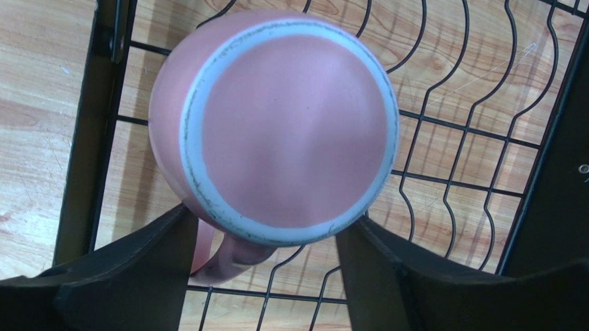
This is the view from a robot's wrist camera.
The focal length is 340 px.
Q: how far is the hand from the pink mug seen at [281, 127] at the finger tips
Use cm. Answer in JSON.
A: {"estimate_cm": 7.3}
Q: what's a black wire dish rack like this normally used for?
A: Holding dishes while they dry
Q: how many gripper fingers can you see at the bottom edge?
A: Two gripper fingers are visible.
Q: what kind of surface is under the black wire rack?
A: Light wood-grain surface
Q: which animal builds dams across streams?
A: The beaver
